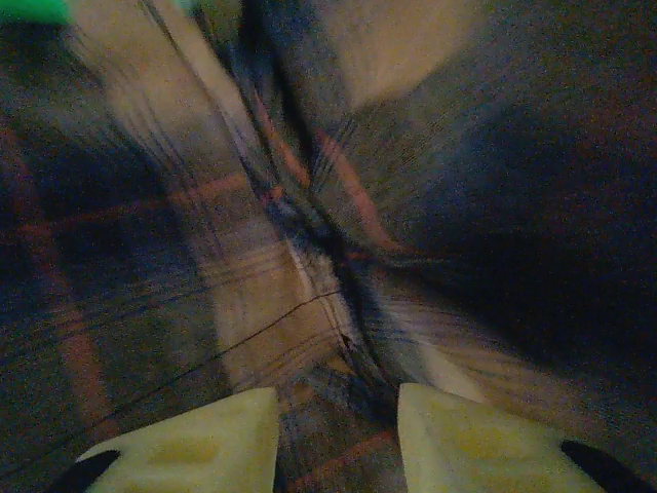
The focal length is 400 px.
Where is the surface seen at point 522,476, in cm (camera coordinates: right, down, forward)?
(2.8, 3.3, 5.8)

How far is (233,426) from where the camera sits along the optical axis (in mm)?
71

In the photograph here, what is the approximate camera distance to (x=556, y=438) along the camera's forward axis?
0.064 metres

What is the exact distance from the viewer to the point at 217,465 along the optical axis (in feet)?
0.197

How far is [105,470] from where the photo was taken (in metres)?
0.058

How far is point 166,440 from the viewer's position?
0.067 m

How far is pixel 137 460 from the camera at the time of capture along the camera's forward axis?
61mm

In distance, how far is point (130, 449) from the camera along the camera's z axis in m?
0.064

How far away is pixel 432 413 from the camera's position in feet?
0.244

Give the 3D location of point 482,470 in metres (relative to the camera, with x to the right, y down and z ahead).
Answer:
(0.022, 0.033, 0.058)

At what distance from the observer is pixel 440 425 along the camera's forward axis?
0.070 meters
